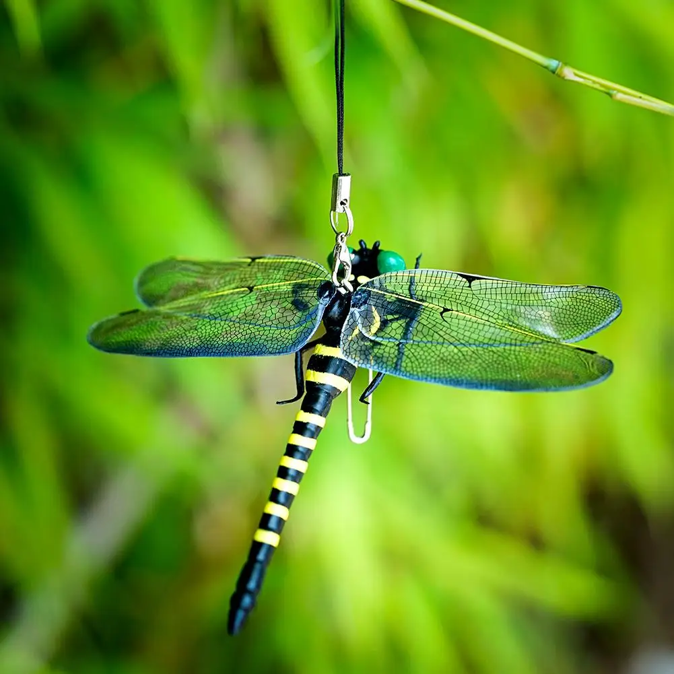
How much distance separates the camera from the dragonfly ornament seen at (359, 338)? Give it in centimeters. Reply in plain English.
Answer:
The distance from the camera to the dragonfly ornament seen at (359, 338) is 25.1 centimeters.
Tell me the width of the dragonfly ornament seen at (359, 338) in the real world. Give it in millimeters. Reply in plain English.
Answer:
The width across the dragonfly ornament seen at (359, 338) works out to 127 millimeters.
